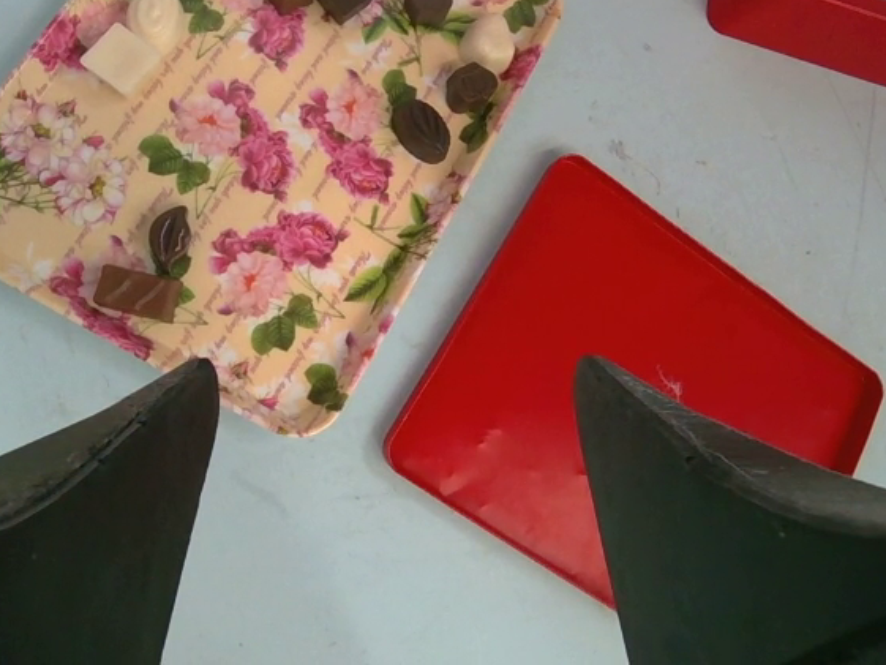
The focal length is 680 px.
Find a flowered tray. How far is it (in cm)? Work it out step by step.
Pixel: (0, 209)
Edges: (67, 3), (451, 219)
Apparent size = √((451 - 67)² + (219 - 3)²) = 441 px
Real size ≈ 21.6 cm
Distance from the camera = focal length · real size / apparent size = 680 · 21.6 / 441 = 33.3 cm
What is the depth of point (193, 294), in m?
0.331
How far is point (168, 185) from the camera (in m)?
0.334
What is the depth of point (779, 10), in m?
0.394
